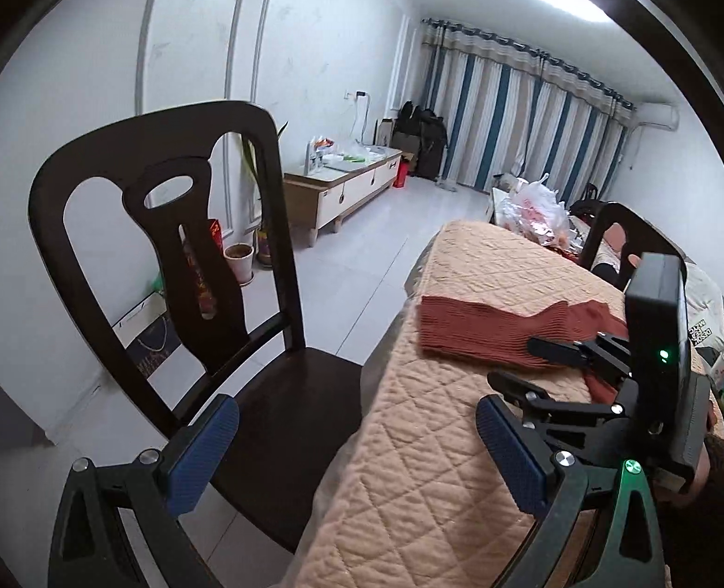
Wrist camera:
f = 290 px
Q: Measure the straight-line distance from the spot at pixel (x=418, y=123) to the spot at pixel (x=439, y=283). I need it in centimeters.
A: approximately 365 centimeters
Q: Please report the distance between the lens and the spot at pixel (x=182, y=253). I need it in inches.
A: approximately 13 inches
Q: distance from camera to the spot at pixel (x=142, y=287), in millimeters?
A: approximately 926 millimeters
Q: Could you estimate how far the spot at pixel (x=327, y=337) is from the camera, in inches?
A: approximately 48 inches
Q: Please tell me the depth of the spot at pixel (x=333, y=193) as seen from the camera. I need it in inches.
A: approximately 63 inches
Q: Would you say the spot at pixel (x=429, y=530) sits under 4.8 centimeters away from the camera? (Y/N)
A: N
